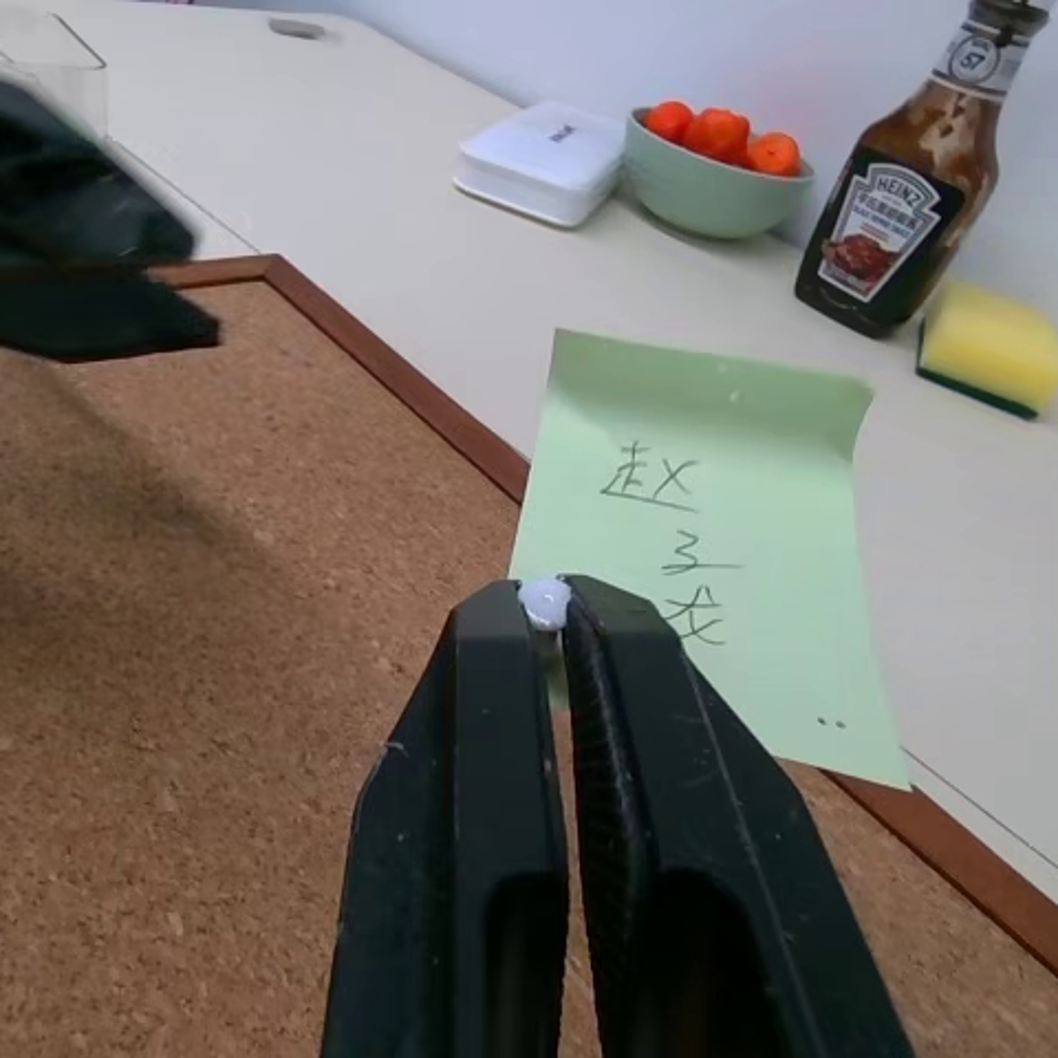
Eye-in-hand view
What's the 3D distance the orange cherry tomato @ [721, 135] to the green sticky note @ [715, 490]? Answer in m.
Approximately 0.492m
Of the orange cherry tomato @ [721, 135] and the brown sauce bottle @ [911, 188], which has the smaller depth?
The brown sauce bottle
